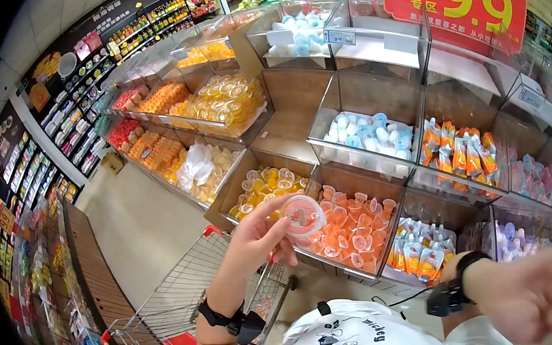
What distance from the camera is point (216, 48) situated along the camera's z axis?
2.620 feet

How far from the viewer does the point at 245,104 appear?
2.644 ft

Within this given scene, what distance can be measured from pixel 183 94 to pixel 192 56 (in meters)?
0.263

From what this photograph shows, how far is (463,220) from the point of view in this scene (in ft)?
1.813

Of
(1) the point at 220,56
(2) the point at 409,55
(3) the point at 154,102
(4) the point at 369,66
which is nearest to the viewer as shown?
(2) the point at 409,55

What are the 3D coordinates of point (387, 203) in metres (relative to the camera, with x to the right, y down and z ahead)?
(0.399, 0.114, 0.668)

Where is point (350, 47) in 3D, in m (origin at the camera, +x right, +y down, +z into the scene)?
(0.254, -0.443, 0.613)

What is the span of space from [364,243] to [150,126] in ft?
5.534

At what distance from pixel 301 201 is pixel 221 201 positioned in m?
0.608

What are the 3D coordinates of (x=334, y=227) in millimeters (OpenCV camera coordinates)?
(199, 192, 686)

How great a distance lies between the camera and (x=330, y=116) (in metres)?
0.700

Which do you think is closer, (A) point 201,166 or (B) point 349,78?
(B) point 349,78

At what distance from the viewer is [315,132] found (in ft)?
2.261

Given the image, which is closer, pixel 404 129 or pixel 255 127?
pixel 404 129

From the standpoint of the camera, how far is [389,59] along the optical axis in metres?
0.474

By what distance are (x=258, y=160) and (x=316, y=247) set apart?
0.447 meters

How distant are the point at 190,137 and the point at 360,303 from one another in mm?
1182

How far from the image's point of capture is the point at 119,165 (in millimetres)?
2576

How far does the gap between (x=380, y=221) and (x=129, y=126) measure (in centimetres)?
194.7

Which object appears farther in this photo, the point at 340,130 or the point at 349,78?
the point at 349,78

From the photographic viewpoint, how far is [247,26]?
23.21 inches

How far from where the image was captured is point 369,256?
58.6 centimetres

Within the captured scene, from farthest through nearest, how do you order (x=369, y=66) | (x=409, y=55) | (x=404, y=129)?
(x=369, y=66) > (x=404, y=129) > (x=409, y=55)
